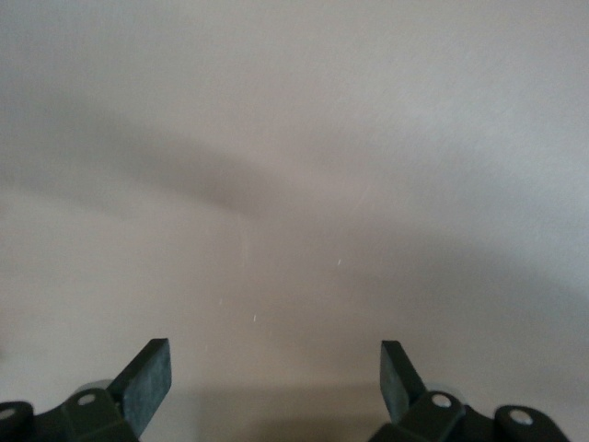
Hey, which is nearer the camera, the point at column 555, row 250 or the point at column 502, row 68?
=> The point at column 502, row 68.
How big is the depth gap between the point at column 184, row 271 and the point at column 77, row 17?
=> 8.0cm.
Give the depth of the point at column 50, row 57 relative to the camera.
=> 23.9cm.
What is the true 3D distance from the point at column 502, row 68 to the point at column 184, row 271?
=> 29.8cm.
Estimate the distance between the camera and the point at column 188, row 180.
=> 27.9cm.
